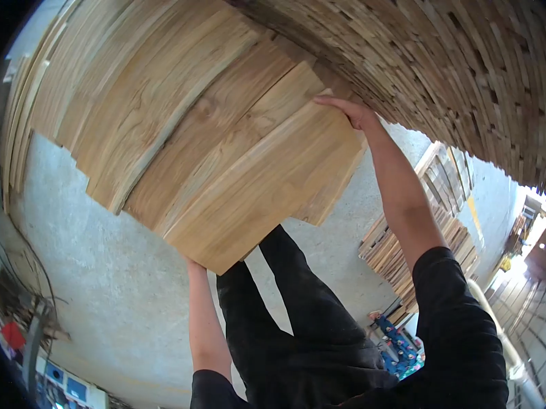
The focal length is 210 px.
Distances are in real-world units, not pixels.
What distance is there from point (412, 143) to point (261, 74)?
1115 millimetres

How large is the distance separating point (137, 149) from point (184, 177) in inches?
4.78

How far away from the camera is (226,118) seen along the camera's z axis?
38.9cm

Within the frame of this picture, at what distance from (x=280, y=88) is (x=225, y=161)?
18.7cm

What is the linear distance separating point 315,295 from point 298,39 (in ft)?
2.225

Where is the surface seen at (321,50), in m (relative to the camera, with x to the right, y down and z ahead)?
(0.119, -0.413, 0.436)

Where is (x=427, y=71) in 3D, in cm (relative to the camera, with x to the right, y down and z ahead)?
(26.8, -24.3, 23.8)

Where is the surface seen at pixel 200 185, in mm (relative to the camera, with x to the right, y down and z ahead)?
(-153, -40, 422)

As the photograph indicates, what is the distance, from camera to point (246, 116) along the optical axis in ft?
1.273

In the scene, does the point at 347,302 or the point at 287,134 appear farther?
the point at 347,302

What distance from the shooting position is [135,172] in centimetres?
37.3

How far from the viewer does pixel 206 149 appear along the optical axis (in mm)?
410

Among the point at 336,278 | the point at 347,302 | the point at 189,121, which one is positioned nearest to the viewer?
the point at 189,121

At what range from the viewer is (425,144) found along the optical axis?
1.057 metres

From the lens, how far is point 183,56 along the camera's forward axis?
299 millimetres

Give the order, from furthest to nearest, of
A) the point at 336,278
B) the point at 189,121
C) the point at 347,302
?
the point at 347,302, the point at 336,278, the point at 189,121

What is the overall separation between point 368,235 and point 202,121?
119.2 cm

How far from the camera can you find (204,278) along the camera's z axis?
47.8 centimetres

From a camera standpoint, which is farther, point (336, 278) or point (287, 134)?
point (336, 278)

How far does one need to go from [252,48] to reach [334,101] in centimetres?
20.5

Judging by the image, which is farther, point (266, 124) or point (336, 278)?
point (336, 278)

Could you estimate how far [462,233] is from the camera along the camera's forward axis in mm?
672

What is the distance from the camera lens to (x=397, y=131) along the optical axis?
0.997 metres
